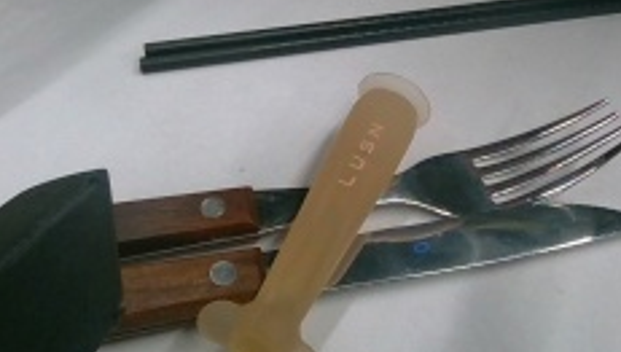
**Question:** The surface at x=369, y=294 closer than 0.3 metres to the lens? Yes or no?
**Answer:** Yes.

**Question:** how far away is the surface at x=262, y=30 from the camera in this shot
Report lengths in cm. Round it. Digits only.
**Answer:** 20

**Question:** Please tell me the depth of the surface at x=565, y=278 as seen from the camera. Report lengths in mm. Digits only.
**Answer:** 149

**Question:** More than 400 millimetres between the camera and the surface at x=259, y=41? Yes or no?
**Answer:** No.

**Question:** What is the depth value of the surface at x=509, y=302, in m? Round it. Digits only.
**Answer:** 0.14

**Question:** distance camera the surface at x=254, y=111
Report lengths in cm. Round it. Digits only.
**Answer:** 18

